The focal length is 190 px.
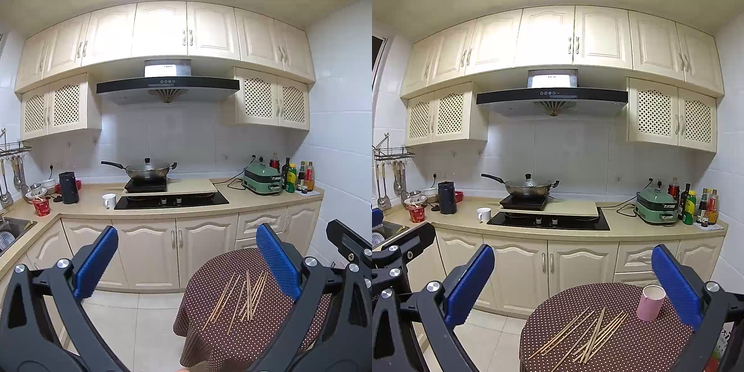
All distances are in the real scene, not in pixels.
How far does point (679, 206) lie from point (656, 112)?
69.7 cm

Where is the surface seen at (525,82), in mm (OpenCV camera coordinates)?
(-254, -761, 1277)

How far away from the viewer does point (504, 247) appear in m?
1.092

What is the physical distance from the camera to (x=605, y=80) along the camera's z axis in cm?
117.5

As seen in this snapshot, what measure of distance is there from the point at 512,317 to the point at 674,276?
5.080 ft

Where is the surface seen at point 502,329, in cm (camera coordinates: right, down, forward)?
(-42.6, 102.9, 108.9)

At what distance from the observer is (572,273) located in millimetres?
1081

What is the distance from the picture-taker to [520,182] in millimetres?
1352

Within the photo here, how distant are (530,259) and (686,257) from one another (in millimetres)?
992

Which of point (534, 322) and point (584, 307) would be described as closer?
point (534, 322)

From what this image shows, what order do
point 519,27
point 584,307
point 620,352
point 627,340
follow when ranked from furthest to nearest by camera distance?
point 519,27, point 584,307, point 627,340, point 620,352

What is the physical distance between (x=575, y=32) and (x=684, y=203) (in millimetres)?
1357

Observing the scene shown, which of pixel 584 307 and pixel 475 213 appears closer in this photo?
pixel 584 307

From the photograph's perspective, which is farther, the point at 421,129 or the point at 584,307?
the point at 421,129

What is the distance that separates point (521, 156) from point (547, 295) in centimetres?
107.3

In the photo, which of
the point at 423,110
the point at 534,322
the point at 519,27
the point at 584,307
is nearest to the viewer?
the point at 534,322

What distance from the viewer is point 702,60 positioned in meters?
0.867

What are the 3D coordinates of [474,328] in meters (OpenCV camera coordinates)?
(-0.635, 1.032, 1.050)

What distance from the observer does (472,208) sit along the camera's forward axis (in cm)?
142.6

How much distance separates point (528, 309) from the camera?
1.180m

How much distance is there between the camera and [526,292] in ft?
3.759

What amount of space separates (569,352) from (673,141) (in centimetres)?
129.7

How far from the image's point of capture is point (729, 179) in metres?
0.944
